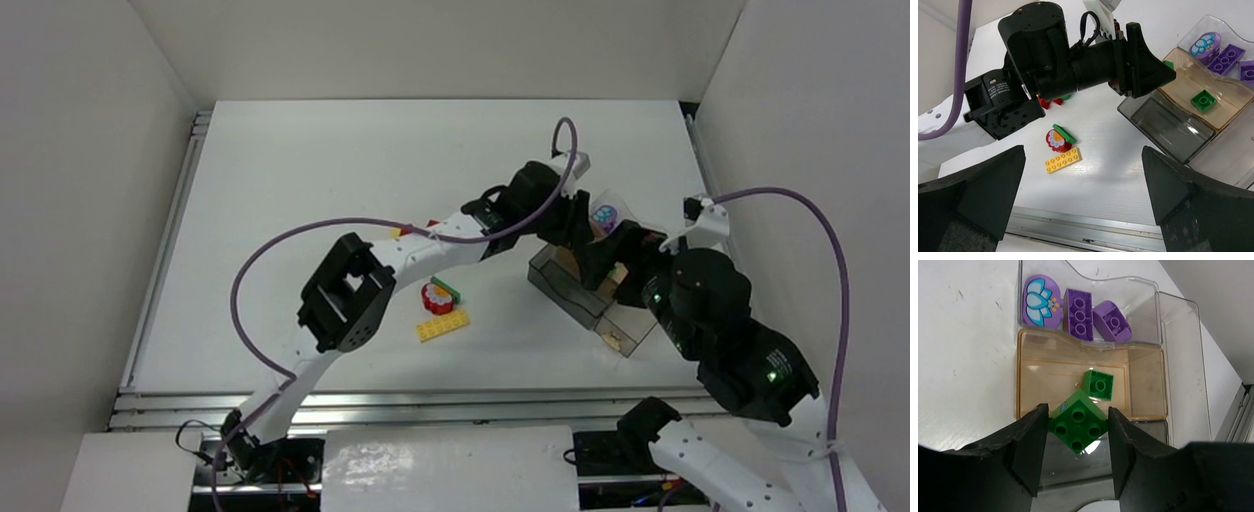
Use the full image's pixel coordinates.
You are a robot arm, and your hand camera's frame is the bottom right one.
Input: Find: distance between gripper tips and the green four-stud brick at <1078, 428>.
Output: Looks like 1.7cm.
